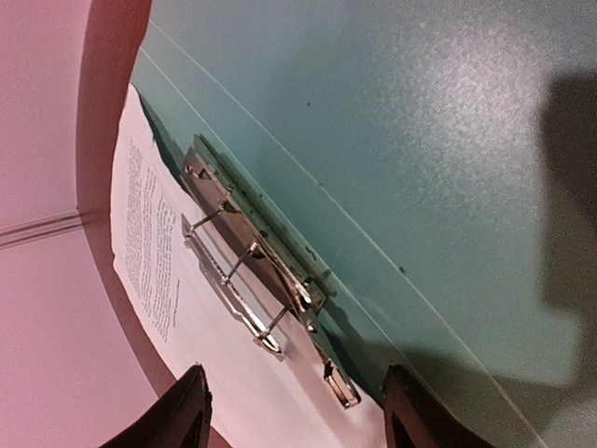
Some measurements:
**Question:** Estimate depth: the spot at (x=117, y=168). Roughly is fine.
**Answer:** about 24 cm

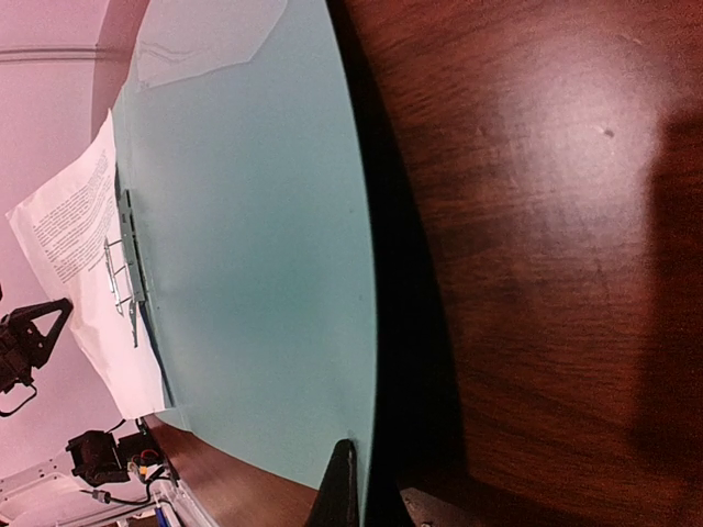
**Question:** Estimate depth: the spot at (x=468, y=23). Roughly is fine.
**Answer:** about 6 cm

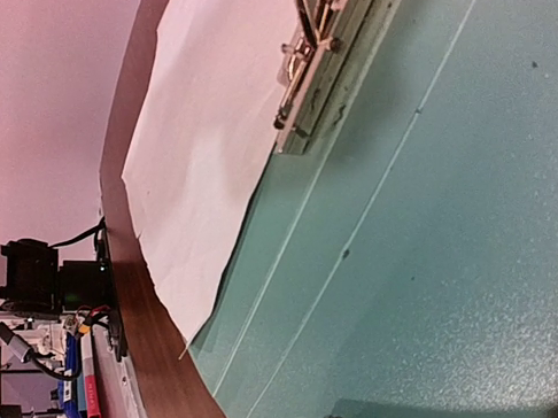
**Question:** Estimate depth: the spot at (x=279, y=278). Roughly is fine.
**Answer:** about 12 cm

